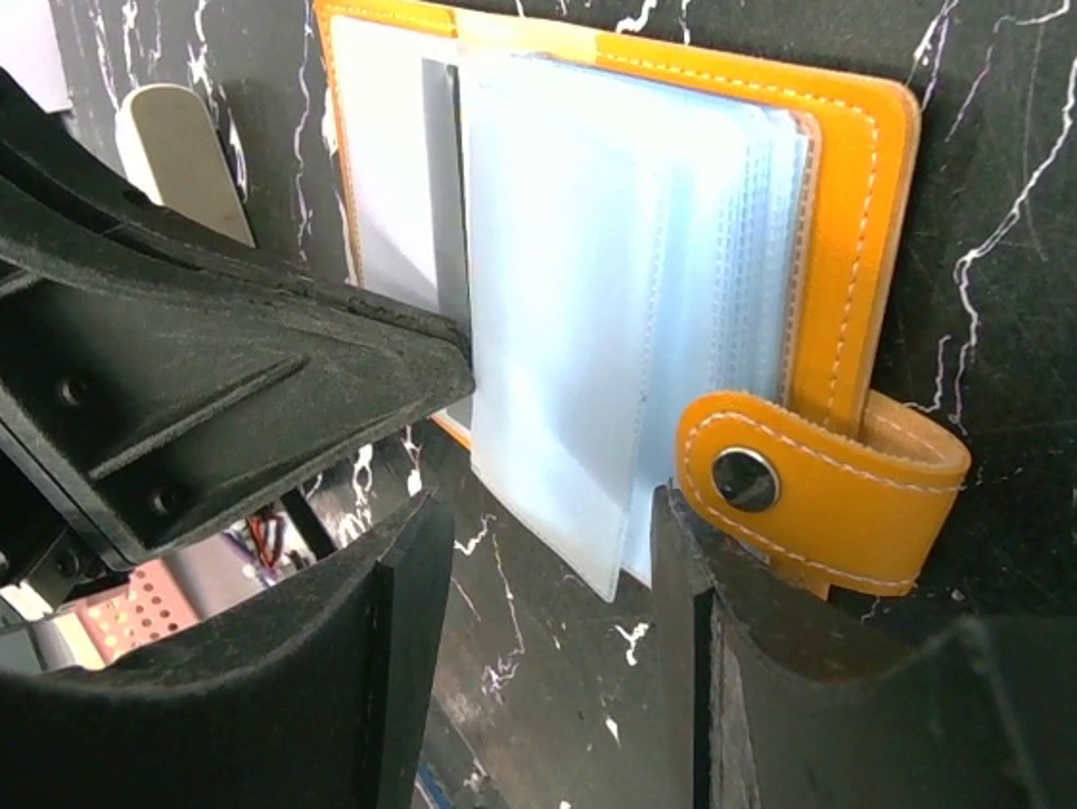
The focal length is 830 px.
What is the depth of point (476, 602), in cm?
25.2
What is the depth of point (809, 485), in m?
0.112
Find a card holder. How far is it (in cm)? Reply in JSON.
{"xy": [861, 461], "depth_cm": 10.6}
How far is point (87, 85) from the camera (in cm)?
45.6
